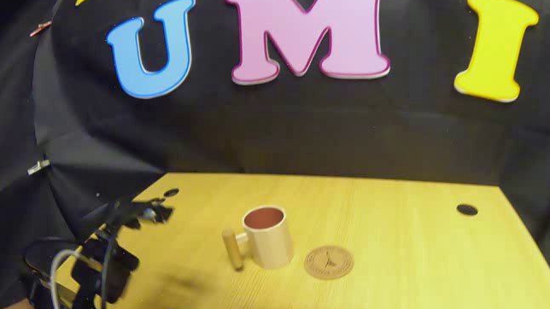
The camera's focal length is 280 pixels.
What distance separates point (254, 228) from the camera (metres)? Answer in JSON.
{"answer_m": 0.450}
What distance separates point (212, 187) from the camera (metres)? Answer in JSON.
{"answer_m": 0.811}
What distance separates point (258, 302) from the camera (metres)? Answer in JSON.
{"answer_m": 0.359}
What distance separates point (155, 149) from the camera (metres)? Answer in JSON.
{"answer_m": 0.836}
What distance separates point (412, 109) from the camera (metres)? Answer in JSON.
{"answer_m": 0.587}
What distance separates point (327, 288) from the camera (metres)? Answer in JSON.
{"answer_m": 0.364}
Please estimate how far point (155, 149) lies from point (327, 288). Use metres. Answer in JSON.
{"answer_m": 0.710}
How far back from the lens is point (356, 43) (metres)? Answer in JSON.
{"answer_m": 0.551}
